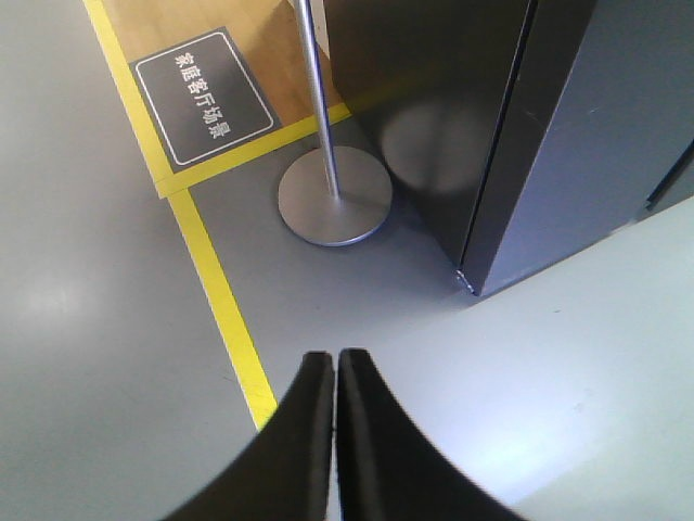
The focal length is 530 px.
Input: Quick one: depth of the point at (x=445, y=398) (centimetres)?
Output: 103.3 cm
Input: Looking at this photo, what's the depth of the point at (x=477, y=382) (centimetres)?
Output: 103.8 cm
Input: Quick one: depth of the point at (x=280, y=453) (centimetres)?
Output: 7.0 cm
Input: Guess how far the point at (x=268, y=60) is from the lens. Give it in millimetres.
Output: 1484 mm
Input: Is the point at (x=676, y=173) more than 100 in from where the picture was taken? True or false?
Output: false
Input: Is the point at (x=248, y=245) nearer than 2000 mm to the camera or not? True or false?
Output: true
